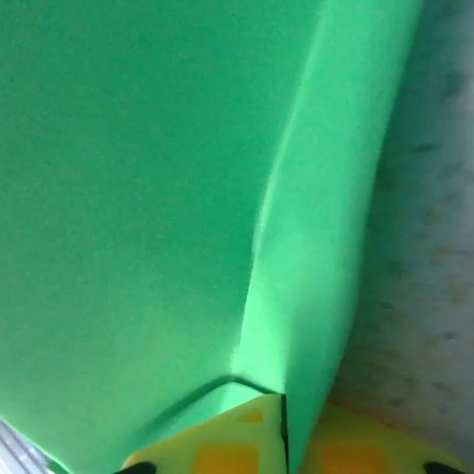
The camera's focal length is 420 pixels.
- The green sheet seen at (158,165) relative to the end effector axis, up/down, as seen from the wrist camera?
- 5.4 centimetres up in the wrist view.
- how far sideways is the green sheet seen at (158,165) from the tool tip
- Should be 2.5 centimetres to the left.
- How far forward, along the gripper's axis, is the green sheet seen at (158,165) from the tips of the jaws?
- 1.0 centimetres more.
